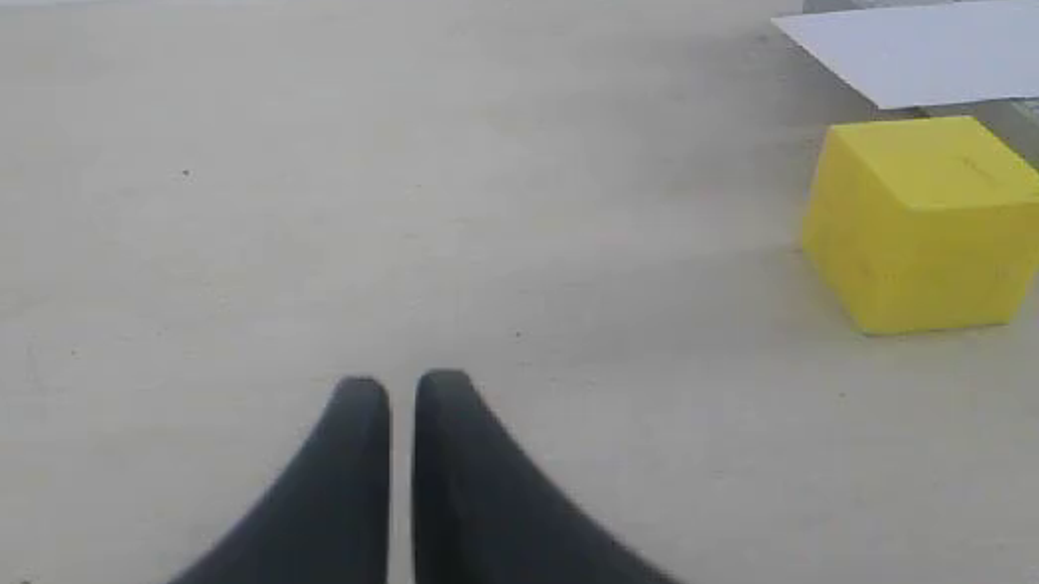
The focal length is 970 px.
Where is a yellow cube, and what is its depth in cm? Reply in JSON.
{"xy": [924, 215], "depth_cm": 34.3}
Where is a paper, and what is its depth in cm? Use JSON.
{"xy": [954, 54], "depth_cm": 49.5}
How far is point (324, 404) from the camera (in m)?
0.35
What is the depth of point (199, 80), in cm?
54.8
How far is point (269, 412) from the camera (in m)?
0.34
